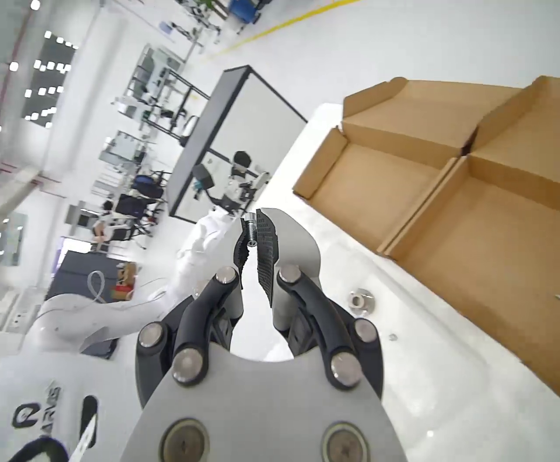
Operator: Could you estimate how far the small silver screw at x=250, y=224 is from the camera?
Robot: 4.9 in
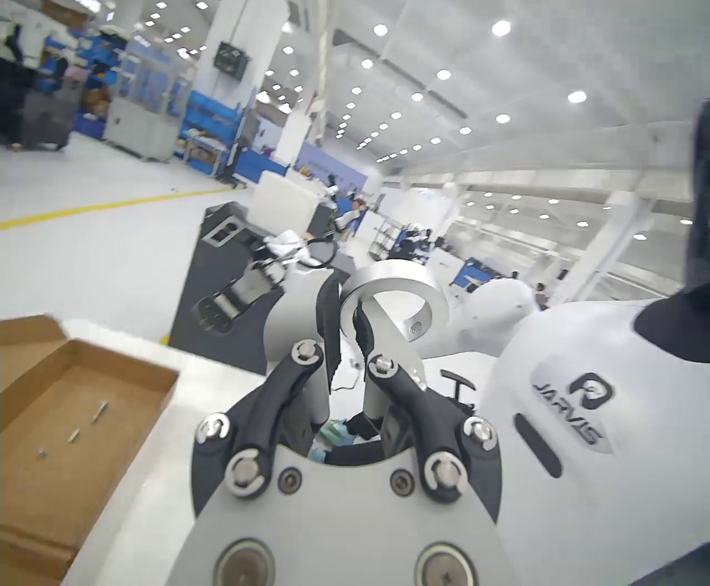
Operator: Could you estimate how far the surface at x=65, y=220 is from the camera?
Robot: 84.8 in
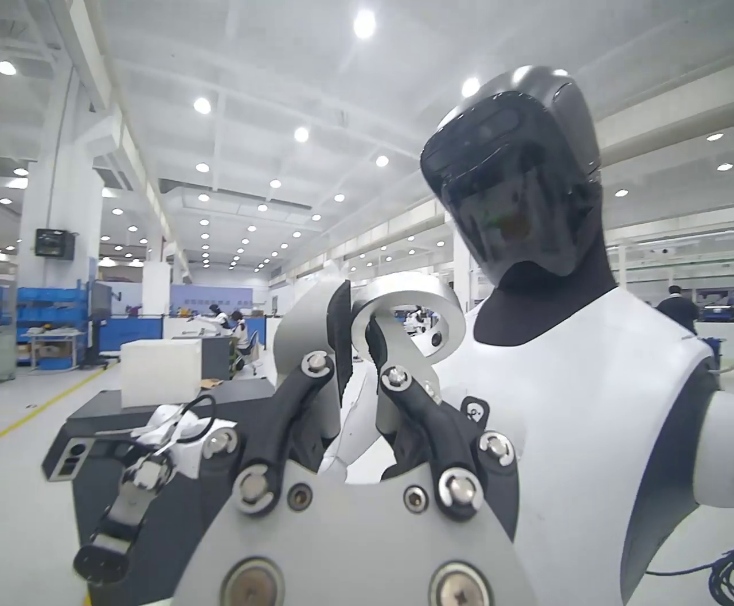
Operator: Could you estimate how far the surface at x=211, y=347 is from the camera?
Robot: 135.8 in
